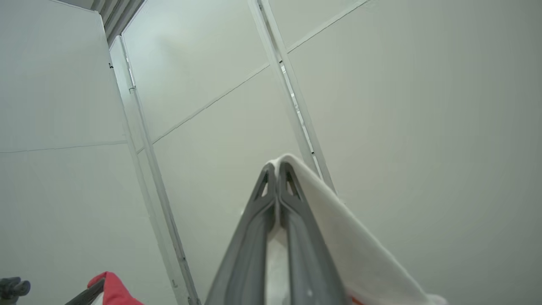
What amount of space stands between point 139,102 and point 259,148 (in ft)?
2.949

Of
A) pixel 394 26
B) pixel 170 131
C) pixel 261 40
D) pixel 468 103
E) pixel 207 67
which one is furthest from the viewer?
pixel 170 131

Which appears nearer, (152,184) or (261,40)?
(261,40)

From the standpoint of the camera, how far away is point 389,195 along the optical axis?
676 millimetres

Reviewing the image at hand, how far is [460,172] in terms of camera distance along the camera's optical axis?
570 millimetres

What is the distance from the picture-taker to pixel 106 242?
0.881m

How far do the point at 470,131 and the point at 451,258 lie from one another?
37.6 centimetres

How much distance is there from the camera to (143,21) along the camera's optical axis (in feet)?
3.800

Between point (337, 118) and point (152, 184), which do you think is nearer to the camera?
point (337, 118)

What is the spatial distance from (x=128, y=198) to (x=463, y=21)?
1394 mm

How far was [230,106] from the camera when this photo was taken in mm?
926

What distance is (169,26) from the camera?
105.5cm

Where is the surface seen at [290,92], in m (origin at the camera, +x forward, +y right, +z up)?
(0.793, 0.078, 0.225)

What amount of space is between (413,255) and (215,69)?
1036 mm

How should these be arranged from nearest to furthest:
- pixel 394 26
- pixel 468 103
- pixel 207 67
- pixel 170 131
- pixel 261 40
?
pixel 468 103 → pixel 394 26 → pixel 261 40 → pixel 207 67 → pixel 170 131

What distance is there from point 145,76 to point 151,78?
0.062 meters

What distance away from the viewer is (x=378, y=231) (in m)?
0.702

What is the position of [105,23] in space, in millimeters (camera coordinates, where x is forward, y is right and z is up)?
(1196, -982, 767)

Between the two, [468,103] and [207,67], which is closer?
[468,103]

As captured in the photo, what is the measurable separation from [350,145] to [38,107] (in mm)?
1144

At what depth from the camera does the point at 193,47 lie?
3.250ft

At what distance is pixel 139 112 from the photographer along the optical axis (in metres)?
1.268

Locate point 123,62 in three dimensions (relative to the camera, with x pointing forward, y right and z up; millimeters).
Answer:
(1290, -930, 565)
